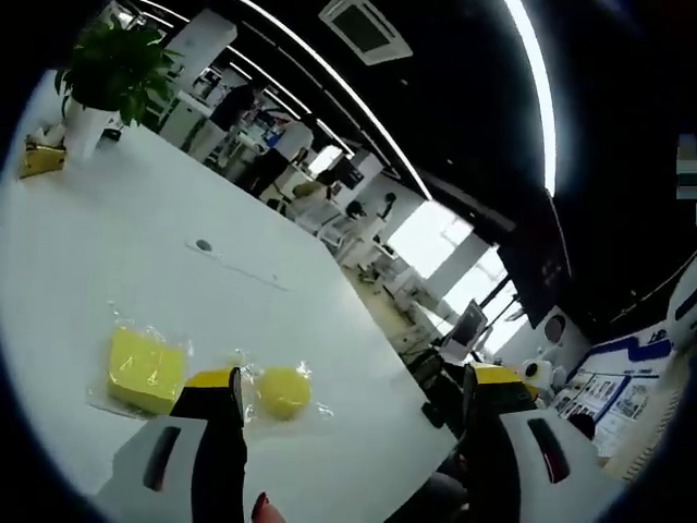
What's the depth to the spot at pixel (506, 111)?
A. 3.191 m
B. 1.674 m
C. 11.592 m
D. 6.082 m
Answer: B
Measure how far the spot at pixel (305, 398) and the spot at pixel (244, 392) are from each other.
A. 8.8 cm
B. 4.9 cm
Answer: A
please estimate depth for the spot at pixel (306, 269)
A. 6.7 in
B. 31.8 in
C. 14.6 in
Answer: B
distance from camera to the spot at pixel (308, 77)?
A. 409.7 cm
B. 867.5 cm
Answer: A
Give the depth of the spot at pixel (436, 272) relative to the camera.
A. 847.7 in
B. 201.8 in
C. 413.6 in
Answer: B
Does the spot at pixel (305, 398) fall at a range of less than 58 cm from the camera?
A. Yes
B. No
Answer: A
